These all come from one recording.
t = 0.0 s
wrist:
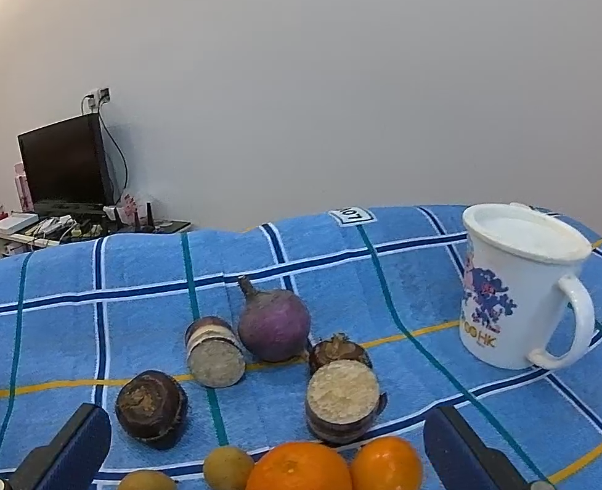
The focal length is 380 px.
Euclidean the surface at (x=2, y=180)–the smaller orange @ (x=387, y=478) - 124.7 inches.
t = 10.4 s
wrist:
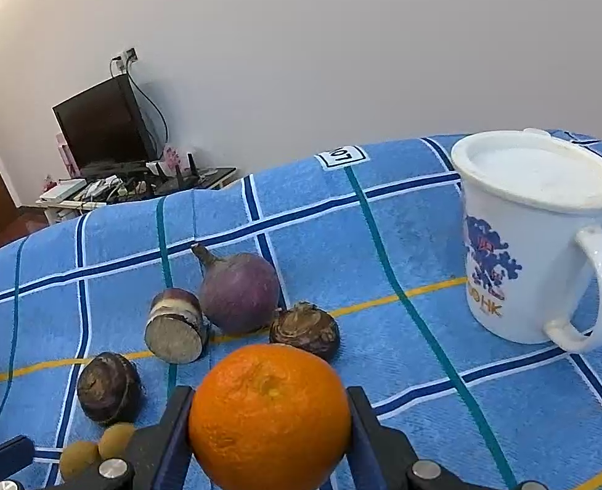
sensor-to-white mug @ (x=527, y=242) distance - 6.1 inches.
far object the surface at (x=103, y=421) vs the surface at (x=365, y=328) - The surface at (x=365, y=328).
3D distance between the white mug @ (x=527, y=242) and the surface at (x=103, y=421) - 9.5 inches.
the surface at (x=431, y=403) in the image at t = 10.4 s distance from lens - 6.5 inches.
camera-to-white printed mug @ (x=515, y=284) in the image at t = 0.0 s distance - 8.4 inches.
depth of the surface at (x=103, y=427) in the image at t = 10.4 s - 7.3 inches.
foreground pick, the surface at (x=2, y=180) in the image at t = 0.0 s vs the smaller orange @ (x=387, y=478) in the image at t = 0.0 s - The smaller orange @ (x=387, y=478) in the image at t = 0.0 s.
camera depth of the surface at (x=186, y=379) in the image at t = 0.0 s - 9.5 inches.
